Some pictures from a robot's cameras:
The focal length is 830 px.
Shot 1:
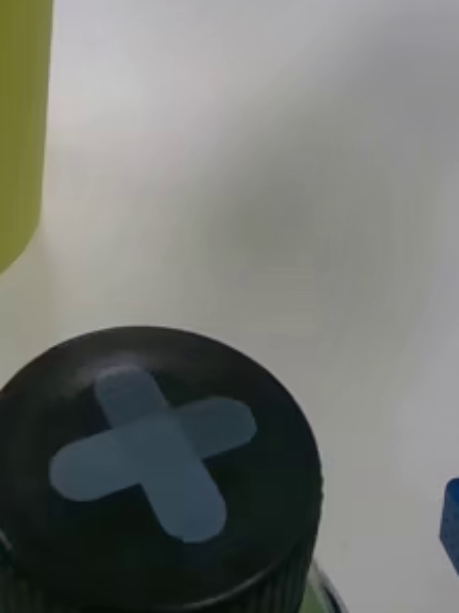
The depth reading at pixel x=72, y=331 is 358 millimeters.
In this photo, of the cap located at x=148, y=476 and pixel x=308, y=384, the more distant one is pixel x=308, y=384.
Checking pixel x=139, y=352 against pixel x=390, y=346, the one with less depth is pixel x=139, y=352.
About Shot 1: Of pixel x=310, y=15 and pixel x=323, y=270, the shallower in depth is pixel x=323, y=270.
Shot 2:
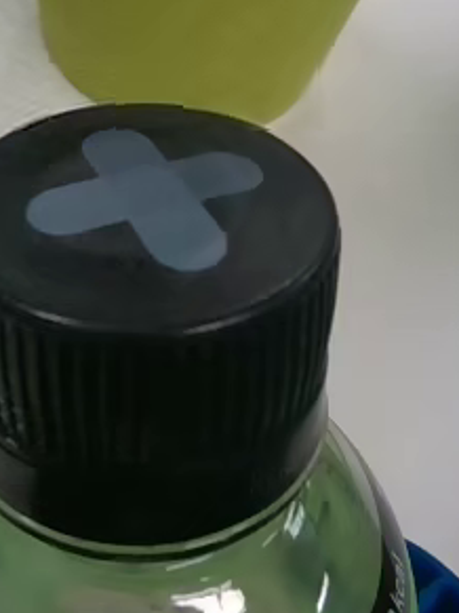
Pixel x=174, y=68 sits 376 millimeters from the camera.
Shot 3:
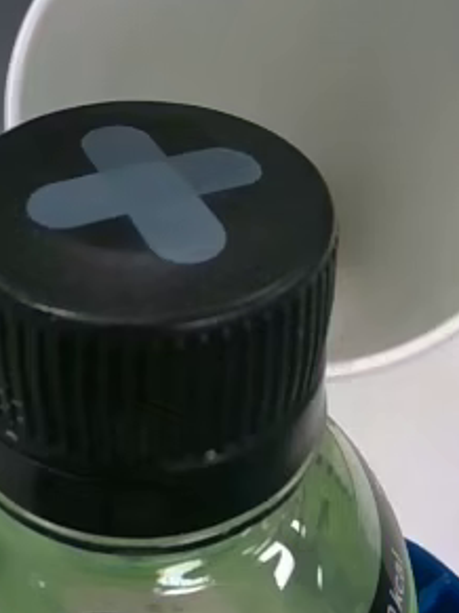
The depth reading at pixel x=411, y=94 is 405 millimeters.
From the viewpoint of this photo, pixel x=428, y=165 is 414 millimeters away.
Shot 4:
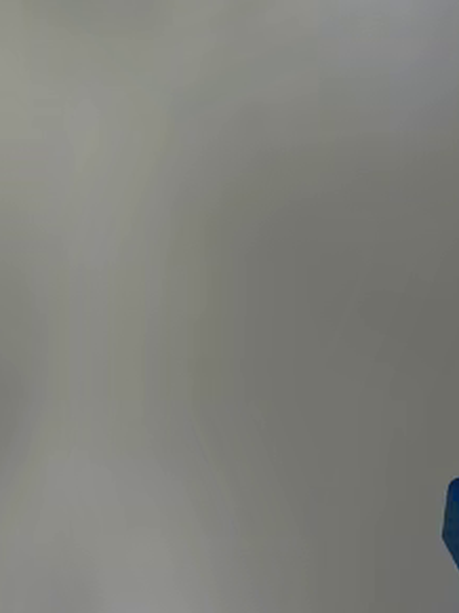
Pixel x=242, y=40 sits 524 millimeters from the camera.
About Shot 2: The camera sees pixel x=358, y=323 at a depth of 386 millimeters.
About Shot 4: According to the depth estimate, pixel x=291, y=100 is 510 millimeters from the camera.
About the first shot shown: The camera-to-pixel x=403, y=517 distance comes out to 311 millimeters.
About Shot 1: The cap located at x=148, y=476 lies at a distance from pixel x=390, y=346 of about 315 millimeters.
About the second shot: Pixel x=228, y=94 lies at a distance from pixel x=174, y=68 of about 33 millimeters.
